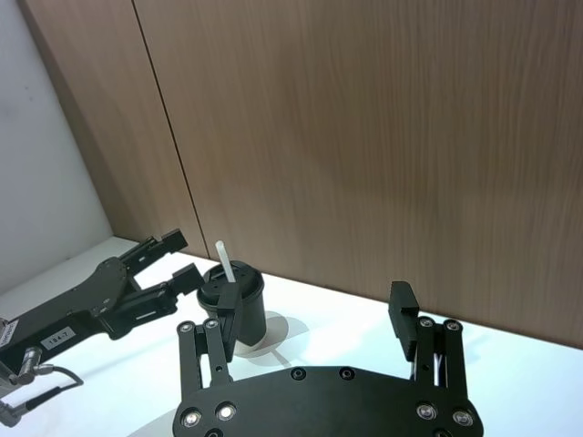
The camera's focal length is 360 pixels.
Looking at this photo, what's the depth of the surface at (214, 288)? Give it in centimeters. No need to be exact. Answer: About 46 cm.
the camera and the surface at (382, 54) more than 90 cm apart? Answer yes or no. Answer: No
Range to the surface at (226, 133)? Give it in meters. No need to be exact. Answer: The depth is 0.55 m.
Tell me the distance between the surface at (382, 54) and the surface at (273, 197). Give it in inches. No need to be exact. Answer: Just about 10 in.
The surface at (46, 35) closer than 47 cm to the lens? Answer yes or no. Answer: No
